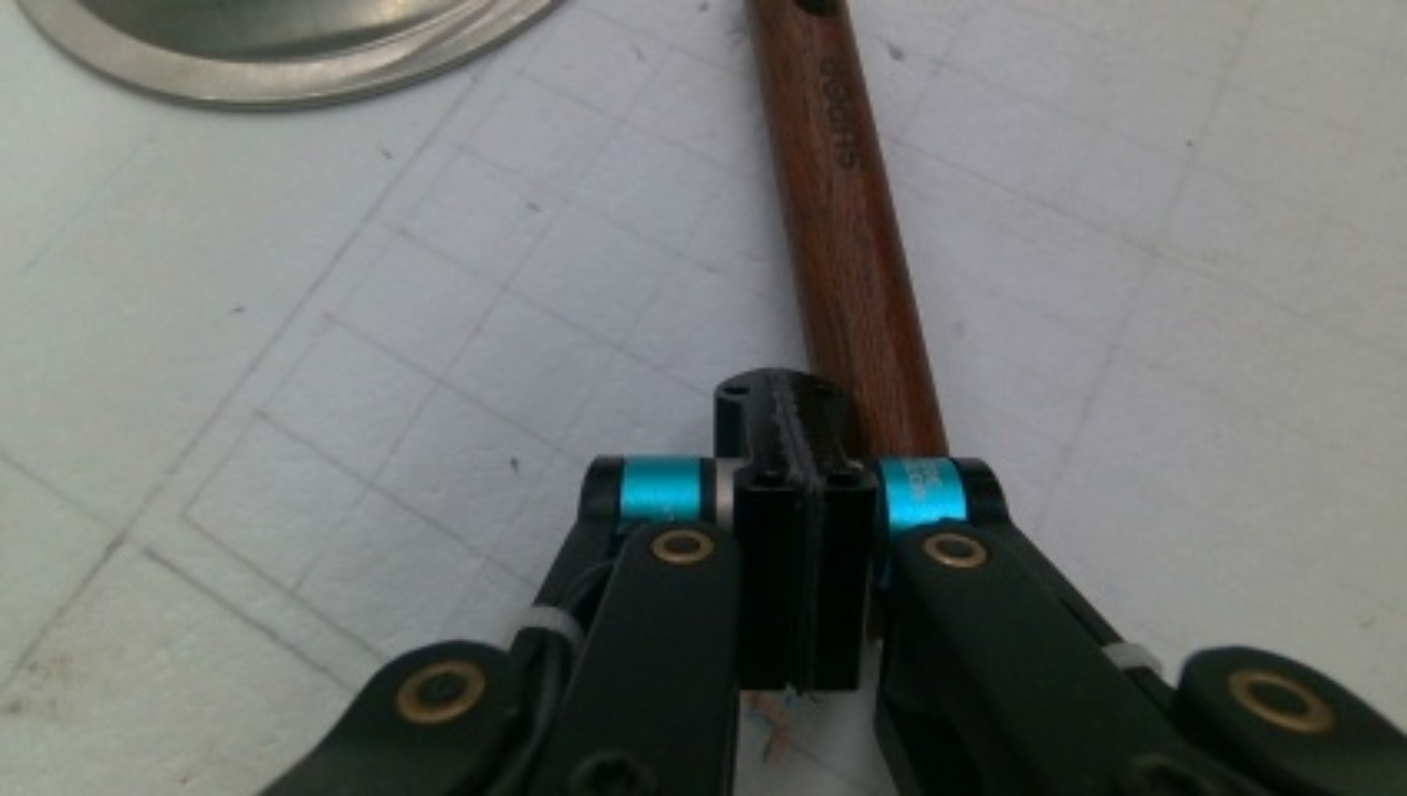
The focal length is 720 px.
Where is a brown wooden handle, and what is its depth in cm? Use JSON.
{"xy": [867, 353], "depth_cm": 9.0}
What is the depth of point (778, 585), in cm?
7.6
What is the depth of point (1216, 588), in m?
0.10
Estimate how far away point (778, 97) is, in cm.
10.2
